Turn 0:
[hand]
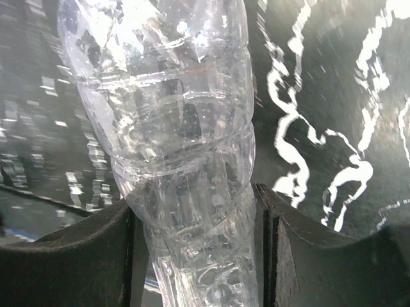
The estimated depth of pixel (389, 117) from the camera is 0.159 metres.
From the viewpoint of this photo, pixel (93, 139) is 0.260 metres away.
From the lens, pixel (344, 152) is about 0.177 metres away.
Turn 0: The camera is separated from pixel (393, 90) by 0.153 metres.
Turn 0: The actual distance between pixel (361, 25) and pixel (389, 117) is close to 0.056 metres.
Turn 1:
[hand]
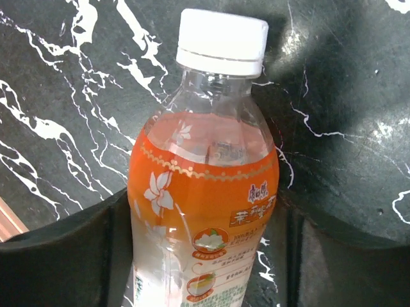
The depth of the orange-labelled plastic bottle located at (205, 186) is 0.094 metres.
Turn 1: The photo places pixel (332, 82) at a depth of 0.119 metres.
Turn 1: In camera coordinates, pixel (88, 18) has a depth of 0.149 metres.
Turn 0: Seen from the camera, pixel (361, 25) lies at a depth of 0.148 metres.
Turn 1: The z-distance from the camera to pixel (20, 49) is 0.173 metres.
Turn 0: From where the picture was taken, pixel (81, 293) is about 0.061 metres away.
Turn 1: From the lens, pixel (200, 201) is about 0.095 metres away.
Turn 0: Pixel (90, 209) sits 0.302 metres from the camera.
